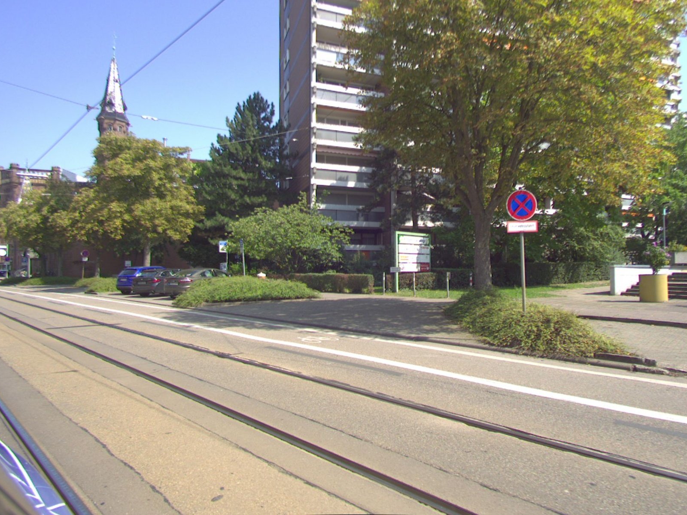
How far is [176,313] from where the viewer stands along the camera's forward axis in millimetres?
17802

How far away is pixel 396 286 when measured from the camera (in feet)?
67.8

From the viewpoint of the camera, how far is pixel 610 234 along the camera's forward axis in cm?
2419

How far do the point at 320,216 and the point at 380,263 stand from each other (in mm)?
5507

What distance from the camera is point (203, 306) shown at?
687 inches

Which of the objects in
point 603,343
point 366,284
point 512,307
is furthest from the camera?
point 366,284

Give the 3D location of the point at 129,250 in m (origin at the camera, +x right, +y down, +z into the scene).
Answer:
(-24.01, -0.79, 49.27)

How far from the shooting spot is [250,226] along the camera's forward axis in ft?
85.8

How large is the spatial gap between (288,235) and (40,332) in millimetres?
13893

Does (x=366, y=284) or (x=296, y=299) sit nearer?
(x=296, y=299)

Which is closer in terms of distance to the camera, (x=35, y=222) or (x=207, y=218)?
(x=207, y=218)

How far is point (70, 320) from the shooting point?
601 inches

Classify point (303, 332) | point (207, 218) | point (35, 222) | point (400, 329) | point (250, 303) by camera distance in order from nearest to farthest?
point (400, 329), point (303, 332), point (250, 303), point (207, 218), point (35, 222)

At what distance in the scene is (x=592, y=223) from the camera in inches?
843

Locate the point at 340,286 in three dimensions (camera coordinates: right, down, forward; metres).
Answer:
(-0.16, 1.45, 22.28)

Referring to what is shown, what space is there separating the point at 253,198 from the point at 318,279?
12343 mm

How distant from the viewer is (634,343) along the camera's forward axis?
846cm

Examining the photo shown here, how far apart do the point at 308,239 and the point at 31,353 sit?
16827mm

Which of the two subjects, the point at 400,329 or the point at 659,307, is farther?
the point at 659,307

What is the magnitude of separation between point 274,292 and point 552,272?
15652 millimetres

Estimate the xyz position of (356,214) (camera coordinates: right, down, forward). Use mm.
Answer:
(965, -3005, 30643)

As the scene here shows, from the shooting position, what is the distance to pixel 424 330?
1085 centimetres

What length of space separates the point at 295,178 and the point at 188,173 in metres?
7.63
